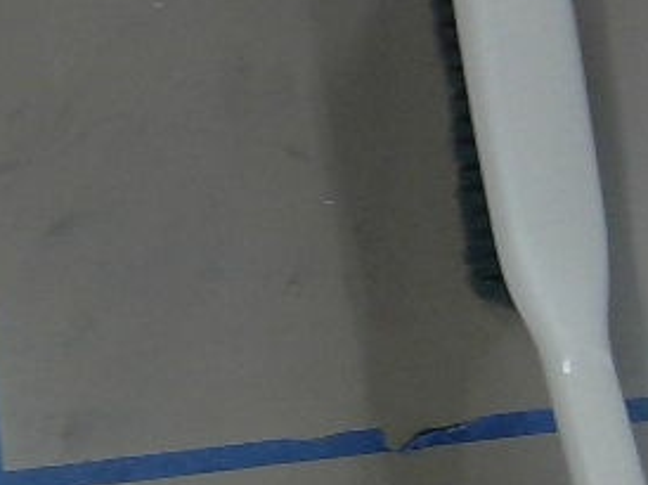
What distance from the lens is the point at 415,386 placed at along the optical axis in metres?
0.429

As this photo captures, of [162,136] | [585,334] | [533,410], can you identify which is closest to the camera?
[585,334]

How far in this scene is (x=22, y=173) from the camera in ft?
1.309

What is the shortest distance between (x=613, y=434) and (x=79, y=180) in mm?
208

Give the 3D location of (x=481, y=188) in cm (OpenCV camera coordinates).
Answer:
(5.9, -2.0, 42.7)

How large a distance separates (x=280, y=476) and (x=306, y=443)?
0.016 m

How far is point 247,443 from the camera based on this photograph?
418 mm

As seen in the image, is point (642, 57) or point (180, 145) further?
point (642, 57)

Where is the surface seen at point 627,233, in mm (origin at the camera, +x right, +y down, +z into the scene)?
(117, -3, 441)

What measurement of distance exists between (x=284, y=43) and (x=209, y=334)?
112 mm

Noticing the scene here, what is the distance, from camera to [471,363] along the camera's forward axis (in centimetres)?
43.3

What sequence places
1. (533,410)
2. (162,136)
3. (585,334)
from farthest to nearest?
(533,410), (162,136), (585,334)

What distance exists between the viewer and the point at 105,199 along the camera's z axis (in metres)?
0.405

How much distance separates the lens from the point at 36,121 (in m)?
0.399

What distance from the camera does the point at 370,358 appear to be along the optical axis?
0.425 meters

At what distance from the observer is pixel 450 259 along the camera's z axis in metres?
0.429

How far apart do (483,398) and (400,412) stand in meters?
0.033

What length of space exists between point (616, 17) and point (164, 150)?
7.02 inches

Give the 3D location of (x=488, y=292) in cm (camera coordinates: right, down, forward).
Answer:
(6.3, 2.0, 43.2)

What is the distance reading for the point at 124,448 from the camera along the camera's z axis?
0.409 metres

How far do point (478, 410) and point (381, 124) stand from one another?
0.117 meters

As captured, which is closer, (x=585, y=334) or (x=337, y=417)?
(x=585, y=334)

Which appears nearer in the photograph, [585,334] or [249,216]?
[585,334]
